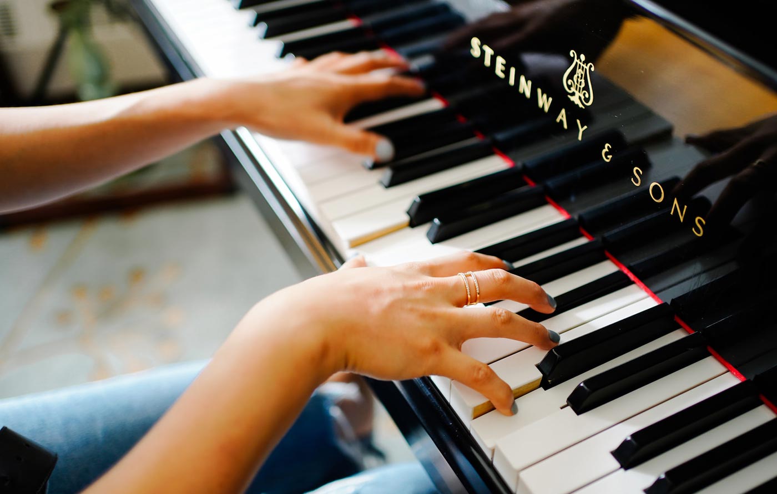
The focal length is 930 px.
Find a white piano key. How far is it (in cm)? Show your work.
Location: (549, 399)
Edges: (479, 437), (681, 331)
Apparent size = √((681 - 479)² + (437 - 331)²) = 228 px
Actual size ≈ 12.7 cm
Distance from the camera = focal length × actual size / apparent size = 930 × 12.7 / 228 = 51.8 cm
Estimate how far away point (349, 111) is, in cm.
70.8
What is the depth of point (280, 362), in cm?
49.9
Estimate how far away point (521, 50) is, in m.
0.60
